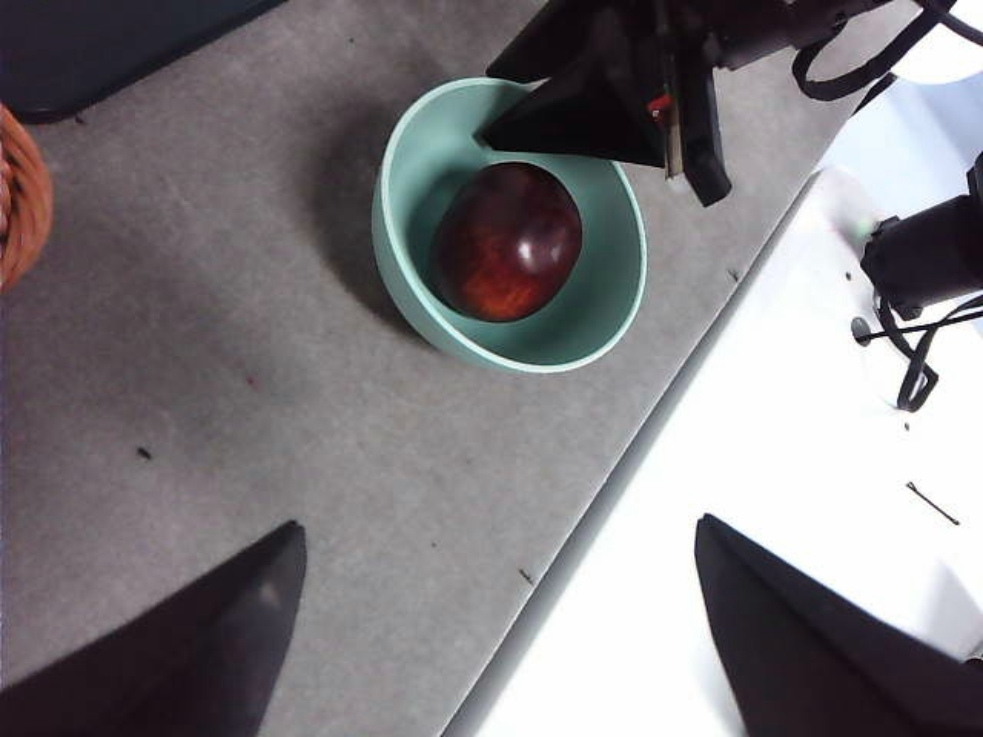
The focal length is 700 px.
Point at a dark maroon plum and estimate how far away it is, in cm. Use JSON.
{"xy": [510, 234], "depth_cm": 26.8}
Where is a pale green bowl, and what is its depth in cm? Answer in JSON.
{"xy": [435, 152], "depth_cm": 30.0}
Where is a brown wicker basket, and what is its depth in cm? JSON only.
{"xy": [25, 180], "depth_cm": 18.5}
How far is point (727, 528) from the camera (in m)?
0.114
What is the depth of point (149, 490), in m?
0.240
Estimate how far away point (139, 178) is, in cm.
25.8
